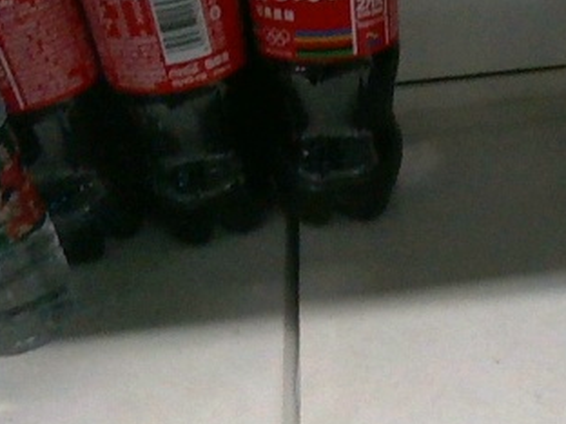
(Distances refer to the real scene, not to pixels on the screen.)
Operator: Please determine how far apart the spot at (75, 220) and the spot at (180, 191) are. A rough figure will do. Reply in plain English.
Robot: My estimate is 0.06 metres.
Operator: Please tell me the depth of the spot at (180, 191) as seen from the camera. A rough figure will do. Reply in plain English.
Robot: The depth is 0.41 metres.
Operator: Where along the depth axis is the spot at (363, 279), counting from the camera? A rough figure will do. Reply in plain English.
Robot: About 0.37 metres.
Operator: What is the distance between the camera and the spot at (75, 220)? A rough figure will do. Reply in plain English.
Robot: I'd estimate 0.42 metres.
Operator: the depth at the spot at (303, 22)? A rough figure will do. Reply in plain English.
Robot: Roughly 0.36 metres.
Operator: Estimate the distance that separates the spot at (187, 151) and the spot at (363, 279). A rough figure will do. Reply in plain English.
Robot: My estimate is 0.12 metres.
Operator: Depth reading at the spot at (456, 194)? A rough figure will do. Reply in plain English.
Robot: About 0.43 metres from the camera.
